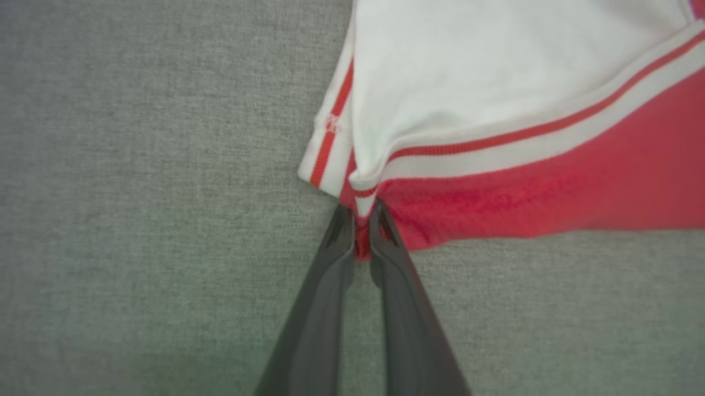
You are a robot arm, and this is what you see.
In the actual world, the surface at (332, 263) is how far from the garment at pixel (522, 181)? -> roughly 0.079 m
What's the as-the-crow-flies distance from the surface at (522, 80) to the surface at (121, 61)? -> roughly 0.152 m
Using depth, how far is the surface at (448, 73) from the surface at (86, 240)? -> roughly 0.145 m
